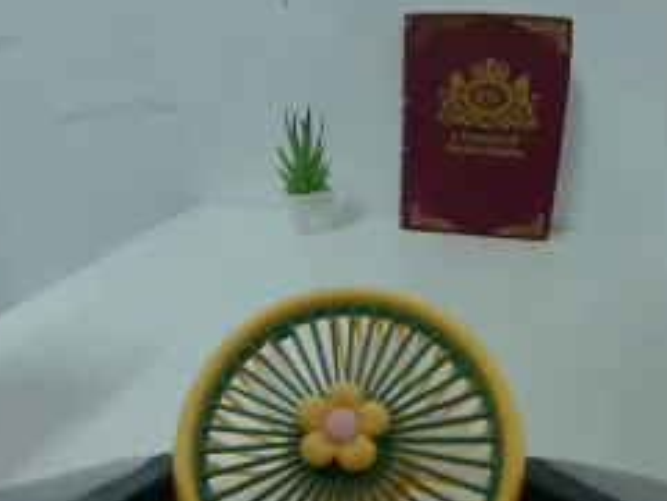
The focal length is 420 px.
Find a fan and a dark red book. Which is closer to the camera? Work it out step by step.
Fan: at (350, 458), depth ≈ 8.8 cm
Dark red book: at (485, 81), depth ≈ 36.8 cm
Comparison: 8.8 < 36.8
Answer: fan
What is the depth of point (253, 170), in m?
0.51
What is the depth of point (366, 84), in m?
0.44
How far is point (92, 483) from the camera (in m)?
0.08
